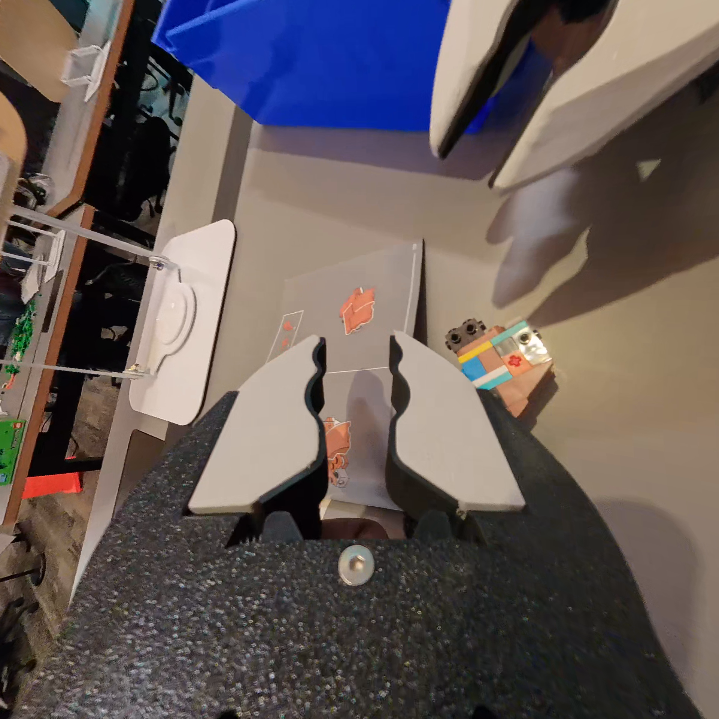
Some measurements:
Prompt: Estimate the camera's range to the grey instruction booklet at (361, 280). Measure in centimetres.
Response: About 21.2 cm.

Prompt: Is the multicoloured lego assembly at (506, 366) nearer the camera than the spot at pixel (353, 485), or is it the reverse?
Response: It looks like the multicoloured lego assembly at (506, 366) is nearer.

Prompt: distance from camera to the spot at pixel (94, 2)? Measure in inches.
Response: 63.1 in, roughly.

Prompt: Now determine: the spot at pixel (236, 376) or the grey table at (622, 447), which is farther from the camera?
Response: the spot at pixel (236, 376)

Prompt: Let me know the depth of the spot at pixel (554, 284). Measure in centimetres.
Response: The spot at pixel (554, 284) sits about 15.3 cm away.

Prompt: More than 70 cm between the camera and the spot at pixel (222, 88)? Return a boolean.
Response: False

